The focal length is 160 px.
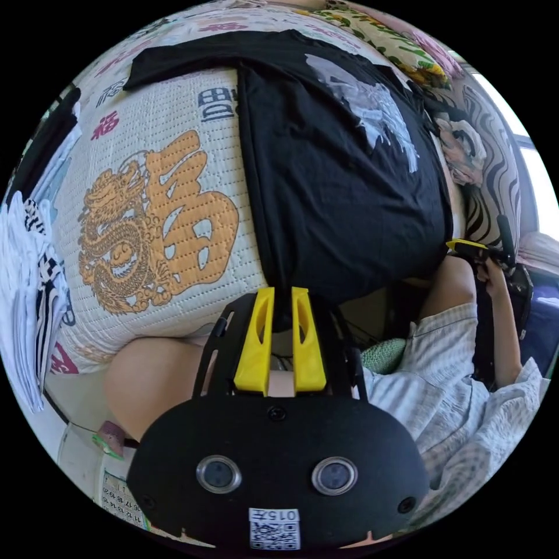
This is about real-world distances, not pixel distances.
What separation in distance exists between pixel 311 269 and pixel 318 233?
0.135 ft

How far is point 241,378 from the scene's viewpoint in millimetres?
62

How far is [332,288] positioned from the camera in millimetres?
204

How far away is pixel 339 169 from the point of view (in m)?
0.16

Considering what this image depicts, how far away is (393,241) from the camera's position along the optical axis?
0.22m

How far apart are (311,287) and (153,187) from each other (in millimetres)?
205

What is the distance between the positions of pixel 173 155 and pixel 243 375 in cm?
19.9

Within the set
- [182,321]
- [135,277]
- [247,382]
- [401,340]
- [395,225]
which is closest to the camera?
[247,382]

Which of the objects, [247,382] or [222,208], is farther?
[222,208]

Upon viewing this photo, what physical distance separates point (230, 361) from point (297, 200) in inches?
6.19

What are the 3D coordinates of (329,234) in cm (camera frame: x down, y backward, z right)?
(-5.9, -17.8, 5.5)

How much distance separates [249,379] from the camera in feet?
0.20

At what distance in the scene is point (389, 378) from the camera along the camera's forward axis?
0.21m

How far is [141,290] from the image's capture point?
128mm

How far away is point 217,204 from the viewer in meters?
0.14

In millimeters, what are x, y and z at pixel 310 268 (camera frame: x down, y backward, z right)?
(-19, -181, 33)

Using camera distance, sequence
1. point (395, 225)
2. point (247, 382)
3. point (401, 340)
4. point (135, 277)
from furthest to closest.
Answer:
1. point (401, 340)
2. point (395, 225)
3. point (135, 277)
4. point (247, 382)

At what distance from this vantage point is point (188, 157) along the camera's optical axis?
11.7 centimetres

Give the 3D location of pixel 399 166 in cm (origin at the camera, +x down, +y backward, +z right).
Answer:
(-20.3, -19.1, 20.1)

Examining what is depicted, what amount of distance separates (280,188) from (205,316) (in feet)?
0.51

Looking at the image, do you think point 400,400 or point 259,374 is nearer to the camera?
point 259,374

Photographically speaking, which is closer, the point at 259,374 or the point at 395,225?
the point at 259,374

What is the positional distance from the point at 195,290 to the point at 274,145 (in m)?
0.17
